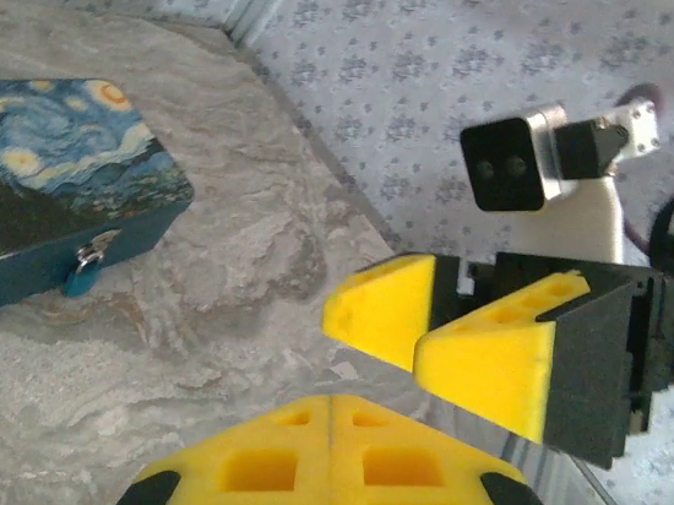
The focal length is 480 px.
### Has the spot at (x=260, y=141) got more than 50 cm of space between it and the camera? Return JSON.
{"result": true}

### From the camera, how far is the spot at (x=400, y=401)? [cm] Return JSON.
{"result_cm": 52.2}

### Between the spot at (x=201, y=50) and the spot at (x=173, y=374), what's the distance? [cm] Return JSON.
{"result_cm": 46.6}

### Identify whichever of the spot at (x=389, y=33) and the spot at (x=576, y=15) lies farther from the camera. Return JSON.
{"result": "spot at (x=389, y=33)"}

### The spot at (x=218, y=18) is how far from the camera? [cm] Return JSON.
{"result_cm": 72.9}

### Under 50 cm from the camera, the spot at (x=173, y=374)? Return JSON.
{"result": true}

